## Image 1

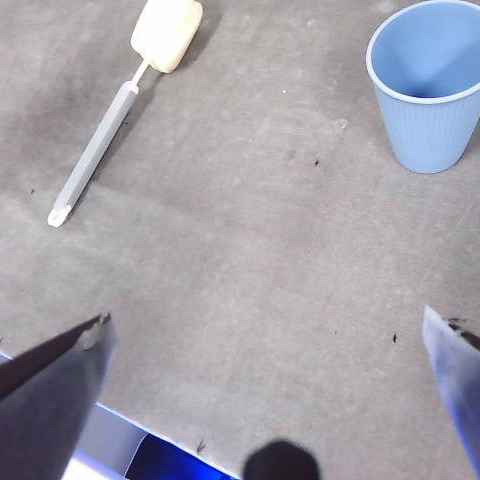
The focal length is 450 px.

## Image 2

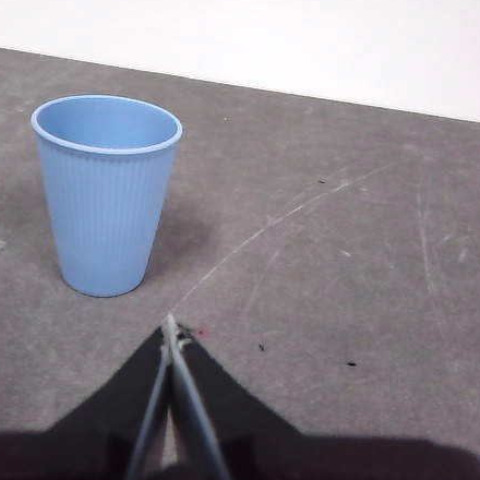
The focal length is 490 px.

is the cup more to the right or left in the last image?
left
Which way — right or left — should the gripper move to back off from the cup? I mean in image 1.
left
